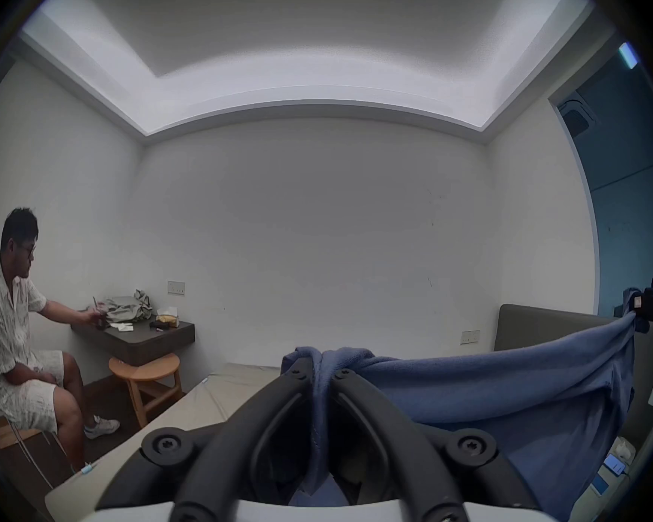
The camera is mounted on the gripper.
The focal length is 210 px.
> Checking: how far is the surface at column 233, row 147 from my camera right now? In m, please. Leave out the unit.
1.4
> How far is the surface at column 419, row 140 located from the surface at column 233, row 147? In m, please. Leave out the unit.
1.4
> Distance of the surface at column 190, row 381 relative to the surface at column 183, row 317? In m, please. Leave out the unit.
0.5
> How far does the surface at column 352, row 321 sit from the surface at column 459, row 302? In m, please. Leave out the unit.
0.8
